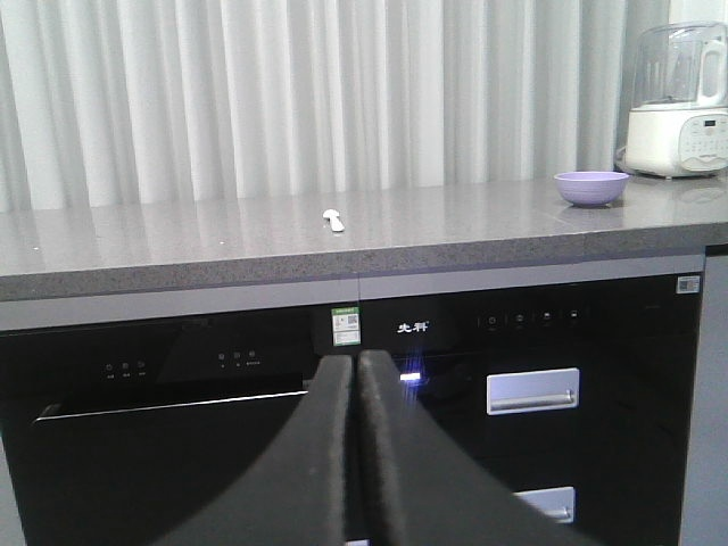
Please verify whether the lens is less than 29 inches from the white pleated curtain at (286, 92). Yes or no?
no
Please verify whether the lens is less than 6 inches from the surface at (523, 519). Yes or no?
yes
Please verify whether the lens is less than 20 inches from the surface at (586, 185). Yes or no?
no
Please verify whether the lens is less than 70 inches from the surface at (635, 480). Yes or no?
yes
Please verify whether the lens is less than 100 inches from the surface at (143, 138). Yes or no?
yes
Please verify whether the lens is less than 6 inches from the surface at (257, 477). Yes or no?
yes
